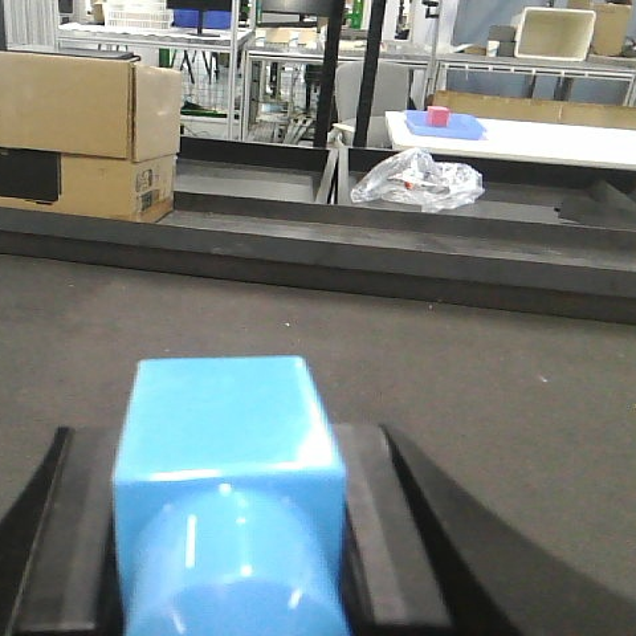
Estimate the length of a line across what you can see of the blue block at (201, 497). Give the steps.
Physical size ≈ 3.0 cm
Edge pixels: (114, 499), (343, 495)
Size in the image = √((343 - 114)² + (499 - 495)²) = 229 px
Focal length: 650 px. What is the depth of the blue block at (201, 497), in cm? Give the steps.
Distance from the camera = focal length × physical size / size in the image = 650 × 3.0 / 229 = 8.5 cm
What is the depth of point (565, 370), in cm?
76.2
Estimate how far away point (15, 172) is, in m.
0.957
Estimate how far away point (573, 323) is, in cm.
86.2
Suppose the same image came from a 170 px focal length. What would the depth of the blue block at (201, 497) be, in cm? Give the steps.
Distance from the camera = focal length × physical size / size in the image = 170 × 3.0 / 229 = 2.2 cm
